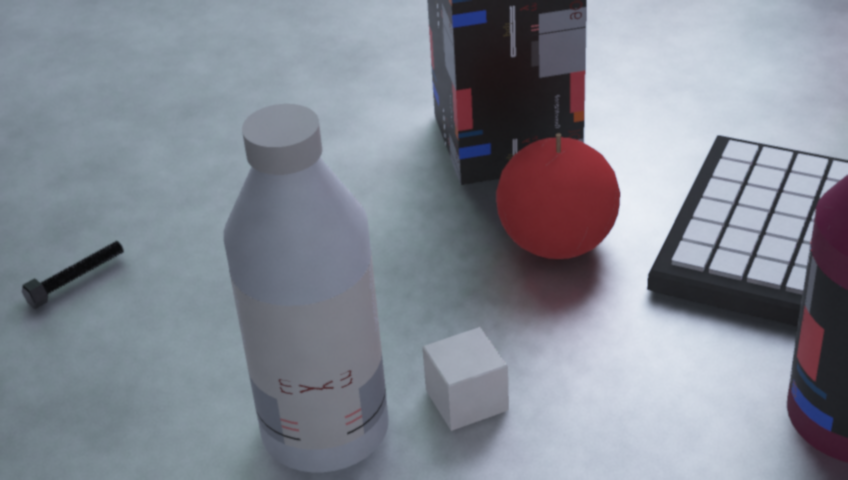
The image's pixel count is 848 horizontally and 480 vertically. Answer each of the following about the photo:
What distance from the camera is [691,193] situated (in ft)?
2.41

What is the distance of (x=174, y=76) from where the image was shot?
88.4 cm

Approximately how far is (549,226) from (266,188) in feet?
0.64

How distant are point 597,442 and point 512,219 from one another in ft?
0.43

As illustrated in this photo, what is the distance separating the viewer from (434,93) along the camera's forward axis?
814mm

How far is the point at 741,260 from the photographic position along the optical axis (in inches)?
26.94

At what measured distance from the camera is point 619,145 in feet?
2.61

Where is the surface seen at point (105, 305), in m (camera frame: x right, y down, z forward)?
(-0.165, 0.034, 0.712)

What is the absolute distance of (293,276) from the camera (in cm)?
54.2

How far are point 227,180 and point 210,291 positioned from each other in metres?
0.10

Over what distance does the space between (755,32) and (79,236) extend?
442mm

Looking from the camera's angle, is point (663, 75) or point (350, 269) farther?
point (663, 75)

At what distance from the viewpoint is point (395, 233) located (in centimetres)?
74.4

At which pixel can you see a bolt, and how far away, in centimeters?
[78,269], 72.3 centimeters

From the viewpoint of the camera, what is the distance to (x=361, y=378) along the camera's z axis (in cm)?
59.1

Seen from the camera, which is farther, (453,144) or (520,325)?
(453,144)

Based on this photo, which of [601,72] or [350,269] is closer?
[350,269]

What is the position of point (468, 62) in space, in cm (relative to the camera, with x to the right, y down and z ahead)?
(2.3, -9.4, 72.5)
